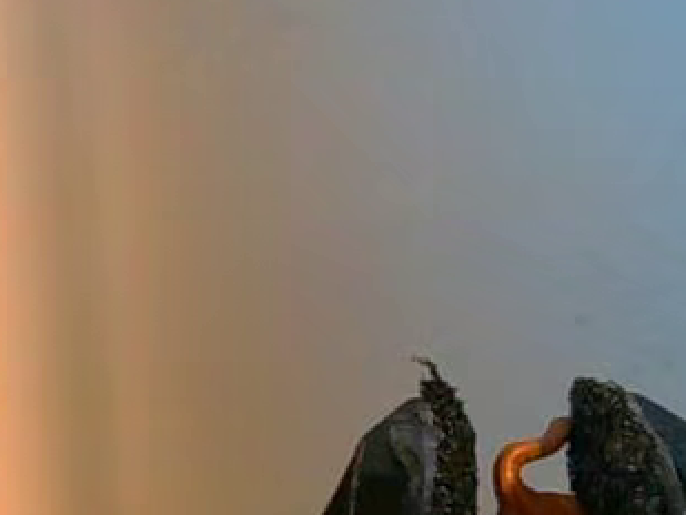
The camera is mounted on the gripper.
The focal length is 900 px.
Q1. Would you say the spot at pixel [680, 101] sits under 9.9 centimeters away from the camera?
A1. No

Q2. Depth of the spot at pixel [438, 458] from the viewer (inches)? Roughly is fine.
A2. 4 inches

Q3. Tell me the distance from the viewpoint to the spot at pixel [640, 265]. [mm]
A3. 177 millimeters

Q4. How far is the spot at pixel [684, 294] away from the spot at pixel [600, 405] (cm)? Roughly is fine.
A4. 8 centimeters

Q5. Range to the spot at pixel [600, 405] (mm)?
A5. 101 millimeters

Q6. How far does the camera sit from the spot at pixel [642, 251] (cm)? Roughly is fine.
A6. 18 centimeters

